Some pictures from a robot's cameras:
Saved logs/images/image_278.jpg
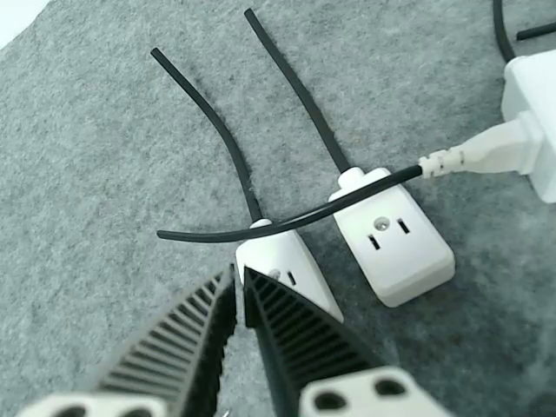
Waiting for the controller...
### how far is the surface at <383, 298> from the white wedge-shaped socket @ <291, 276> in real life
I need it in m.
0.035 metres.

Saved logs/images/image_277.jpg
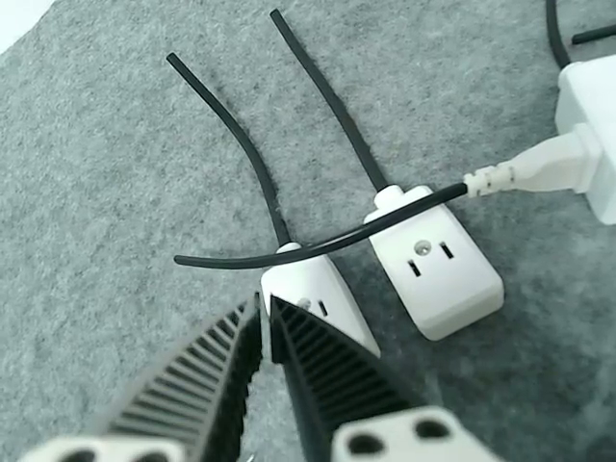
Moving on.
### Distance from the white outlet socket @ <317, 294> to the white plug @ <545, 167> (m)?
0.085 metres.

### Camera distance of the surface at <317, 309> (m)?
0.153 metres.

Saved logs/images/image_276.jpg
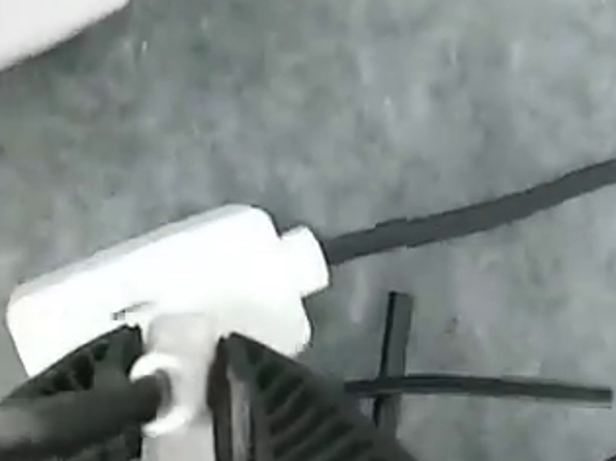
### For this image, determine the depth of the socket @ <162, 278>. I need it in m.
0.152 metres.

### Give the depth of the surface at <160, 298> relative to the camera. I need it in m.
0.152 metres.

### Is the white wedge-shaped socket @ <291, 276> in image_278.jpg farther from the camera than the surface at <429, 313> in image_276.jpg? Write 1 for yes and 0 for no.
0

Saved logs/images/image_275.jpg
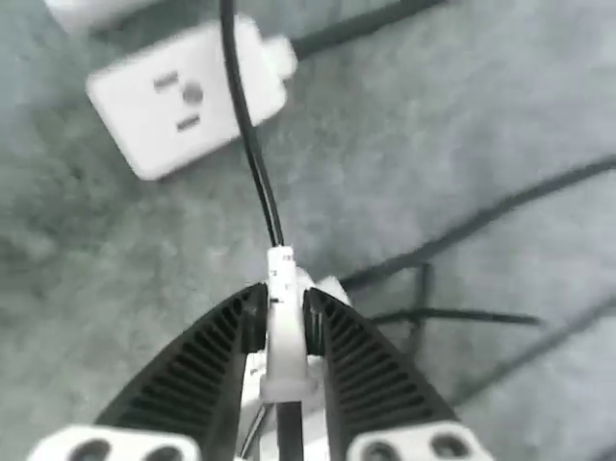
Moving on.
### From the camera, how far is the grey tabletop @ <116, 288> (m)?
0.151 metres.

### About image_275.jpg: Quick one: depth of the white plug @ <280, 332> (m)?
0.121 metres.

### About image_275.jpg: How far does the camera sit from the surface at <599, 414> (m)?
0.196 metres.

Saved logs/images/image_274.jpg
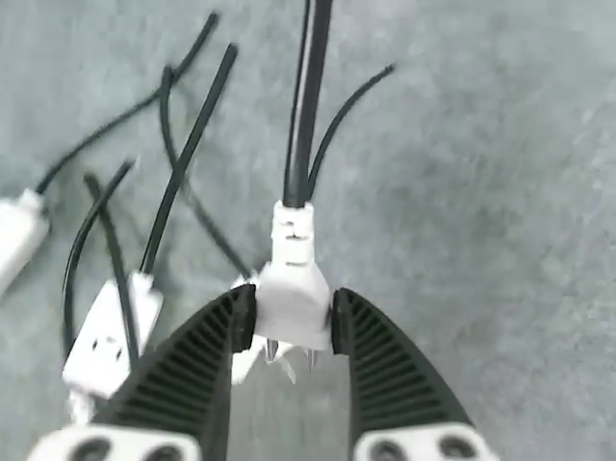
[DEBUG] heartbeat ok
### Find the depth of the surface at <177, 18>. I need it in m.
0.236 metres.

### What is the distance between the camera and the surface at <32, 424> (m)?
0.221 metres.

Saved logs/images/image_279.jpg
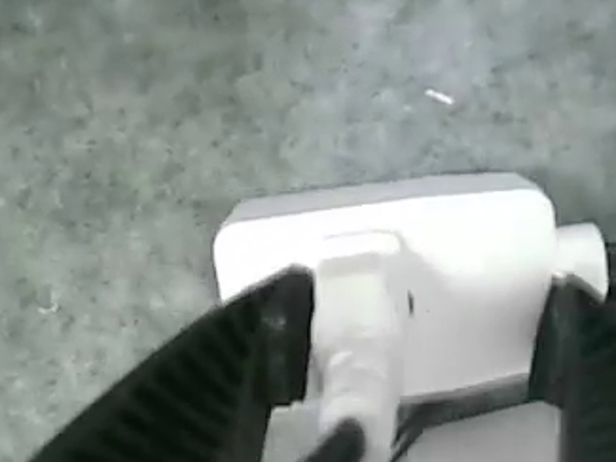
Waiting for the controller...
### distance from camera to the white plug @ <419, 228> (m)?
0.125 metres.

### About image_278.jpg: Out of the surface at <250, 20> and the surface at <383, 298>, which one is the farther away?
The surface at <250, 20>.

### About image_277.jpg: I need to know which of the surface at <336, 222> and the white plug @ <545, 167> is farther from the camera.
The surface at <336, 222>.

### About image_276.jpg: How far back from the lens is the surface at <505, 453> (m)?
0.199 metres.

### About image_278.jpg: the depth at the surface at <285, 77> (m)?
0.220 metres.

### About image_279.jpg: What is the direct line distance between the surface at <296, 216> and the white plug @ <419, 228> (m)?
0.018 metres.

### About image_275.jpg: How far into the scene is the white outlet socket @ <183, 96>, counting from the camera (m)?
0.128 metres.

